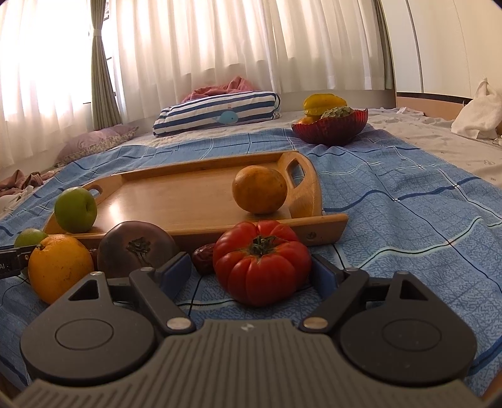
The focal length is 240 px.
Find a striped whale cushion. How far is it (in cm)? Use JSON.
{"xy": [215, 111], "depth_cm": 115.0}
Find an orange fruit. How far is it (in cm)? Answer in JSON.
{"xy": [259, 187], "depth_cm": 21.4}
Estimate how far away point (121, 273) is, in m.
0.129
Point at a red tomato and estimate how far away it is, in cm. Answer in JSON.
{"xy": [262, 262], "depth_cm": 12.8}
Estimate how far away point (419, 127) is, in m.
0.636
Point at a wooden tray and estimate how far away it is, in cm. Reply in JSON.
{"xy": [187, 199], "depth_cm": 30.4}
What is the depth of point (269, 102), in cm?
111.0
